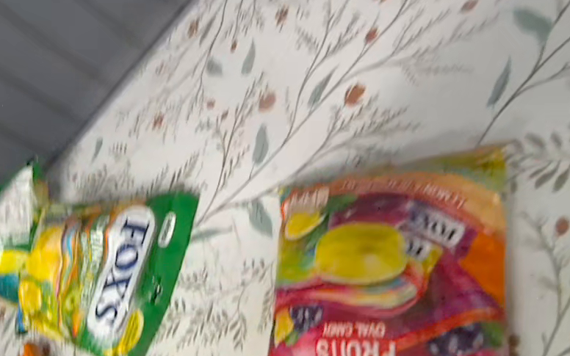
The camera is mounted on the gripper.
### Point (335, 200) nearer to the lens than point (146, 219)?
[1] No
[2] Yes
[2]

### Point (328, 70) nearer to the lens than point (568, 89)?
[1] No
[2] Yes
[1]

### Point (17, 28) nearer to the lens than point (311, 211)?
[1] No
[2] Yes
[1]

### Determine whether point (104, 175) is positioned at a distance of less than 100 centimeters from the camera.
[1] No
[2] Yes
[2]

